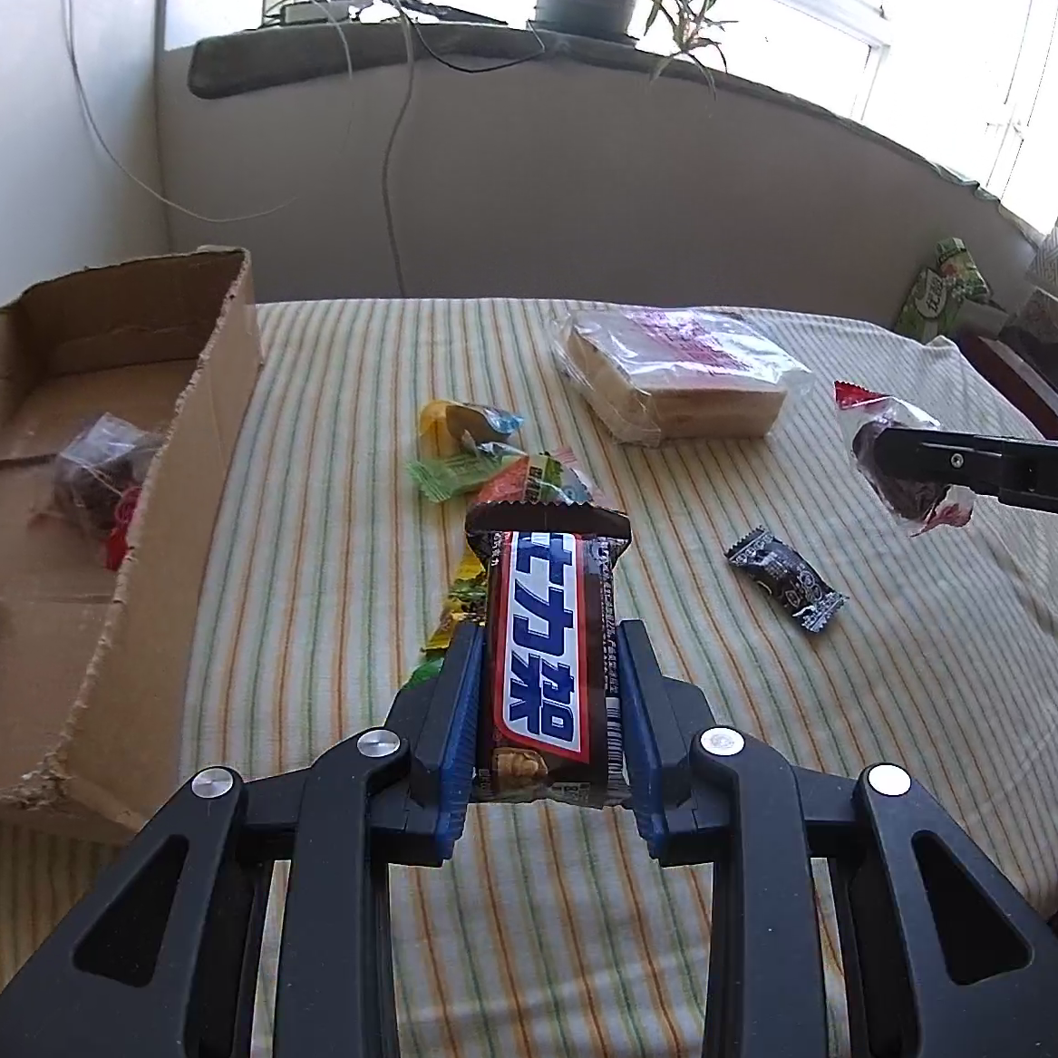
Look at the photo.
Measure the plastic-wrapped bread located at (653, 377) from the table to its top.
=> 4.0cm
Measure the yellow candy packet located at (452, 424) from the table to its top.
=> 2.4cm
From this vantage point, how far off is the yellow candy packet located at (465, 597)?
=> 17.6cm
